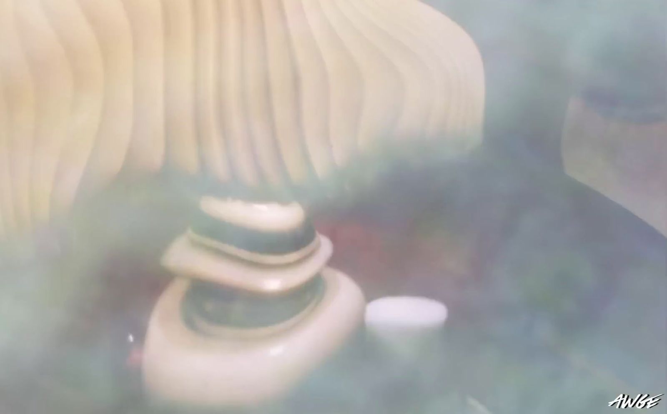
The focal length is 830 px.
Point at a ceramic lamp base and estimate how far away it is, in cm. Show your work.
Position in the image: (245, 354)
Edges: (145, 374), (361, 322)
Size in the image = sqrt((361 - 145)^2 + (374 - 322)^2) = 222 px
True size: about 17.1 cm
Distance = focal length * true size / size in the image = 830 * 17.1 / 222 = 63.9 cm
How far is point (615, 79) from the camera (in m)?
0.678
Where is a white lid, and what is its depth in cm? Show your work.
Position in the image: (405, 312)
Edges: (365, 312), (446, 312)
Size in the image = 446 - 365 = 81 px
True size: about 6.5 cm
Distance = focal length * true size / size in the image = 830 * 6.5 / 81 = 66.6 cm
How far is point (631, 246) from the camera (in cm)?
68.7
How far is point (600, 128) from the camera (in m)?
0.676
